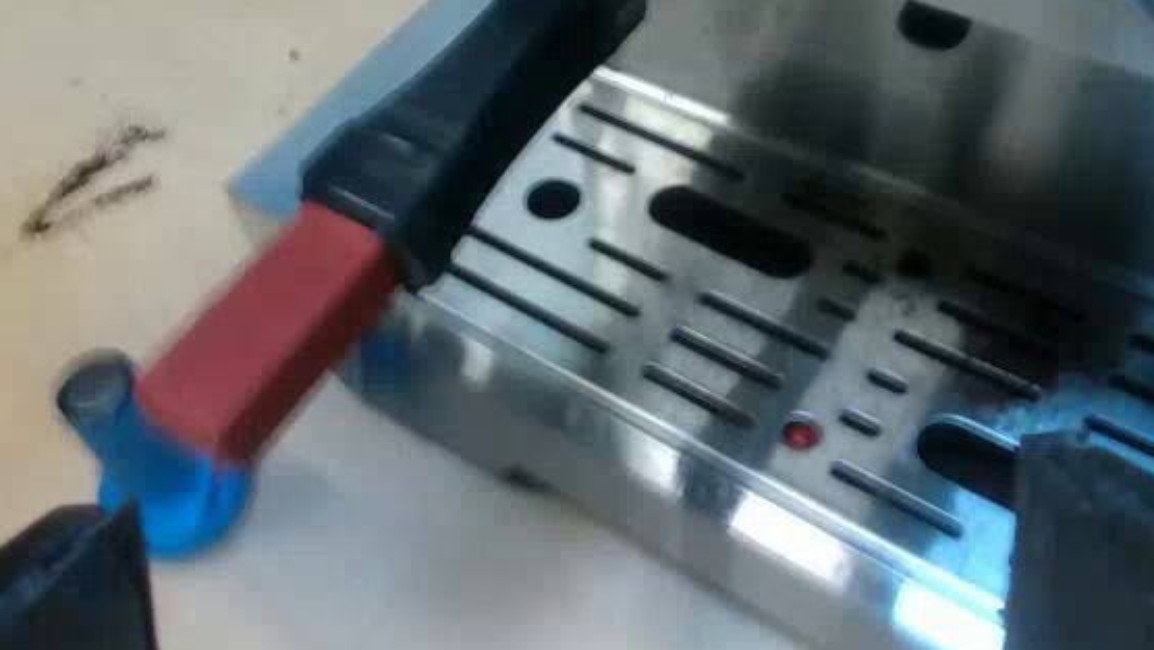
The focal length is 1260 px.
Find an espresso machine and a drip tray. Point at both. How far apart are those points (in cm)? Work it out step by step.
Espresso machine: pixel (847, 237), depth ≈ 39.1 cm
Drip tray: pixel (783, 368), depth ≈ 36.5 cm
Gap in the image plane ≈ 4.6 cm
Depth gap = 39.1 − 36.5 = 2.6 cm
Distance = √(gap in the image plane² + depth gap²) = √(4.6² + 2.6²) = 5.3 cm
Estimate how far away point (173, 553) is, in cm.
41.0
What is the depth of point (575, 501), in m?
0.411
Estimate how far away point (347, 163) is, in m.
0.277
